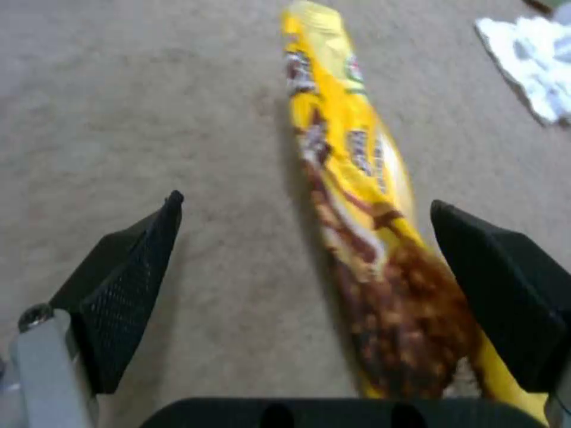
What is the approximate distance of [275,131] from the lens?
0.192 meters

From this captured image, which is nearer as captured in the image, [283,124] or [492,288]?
[492,288]

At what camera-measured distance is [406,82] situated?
0.853 ft

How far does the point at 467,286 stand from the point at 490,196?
166mm

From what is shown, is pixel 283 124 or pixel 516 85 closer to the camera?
pixel 283 124

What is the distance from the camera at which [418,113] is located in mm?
248

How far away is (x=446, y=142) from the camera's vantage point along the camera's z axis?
0.243 m

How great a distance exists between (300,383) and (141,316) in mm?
78

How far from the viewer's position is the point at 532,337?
7.5cm

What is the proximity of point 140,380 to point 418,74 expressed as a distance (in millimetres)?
282

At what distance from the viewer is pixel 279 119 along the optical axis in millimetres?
197

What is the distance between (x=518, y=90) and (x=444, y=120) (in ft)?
0.416

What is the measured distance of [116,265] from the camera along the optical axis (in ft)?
0.268

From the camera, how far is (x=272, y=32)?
9.04 inches

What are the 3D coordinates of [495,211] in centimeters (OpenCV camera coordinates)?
(16.5, -0.2, 22.5)

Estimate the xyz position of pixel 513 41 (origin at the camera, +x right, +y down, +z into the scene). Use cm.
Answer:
(26.1, -15.0, 32.8)

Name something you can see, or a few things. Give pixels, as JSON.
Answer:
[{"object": "wrapper", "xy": [351, 160]}]

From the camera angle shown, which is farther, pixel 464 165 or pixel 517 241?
pixel 464 165
